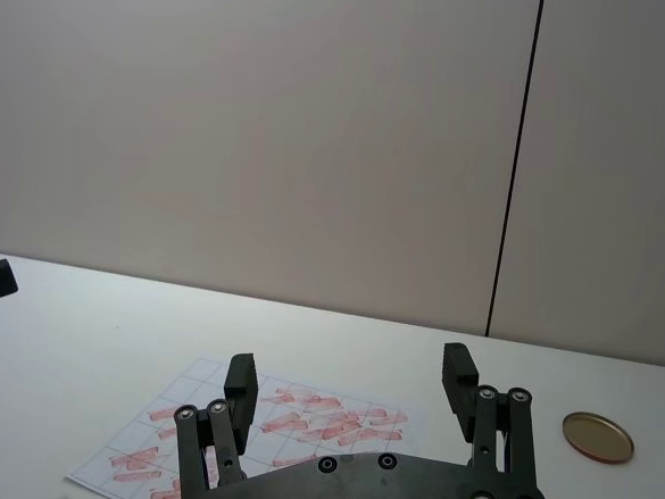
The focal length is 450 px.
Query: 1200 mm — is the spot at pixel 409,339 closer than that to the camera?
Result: yes
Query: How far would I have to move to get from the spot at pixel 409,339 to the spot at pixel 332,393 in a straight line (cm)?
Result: I'd say 15.0 cm.
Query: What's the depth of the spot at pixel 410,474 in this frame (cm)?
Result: The spot at pixel 410,474 sits about 10.0 cm away.
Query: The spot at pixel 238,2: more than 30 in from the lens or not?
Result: no
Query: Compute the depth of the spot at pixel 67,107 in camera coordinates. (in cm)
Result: It's roughly 69.0 cm from the lens.
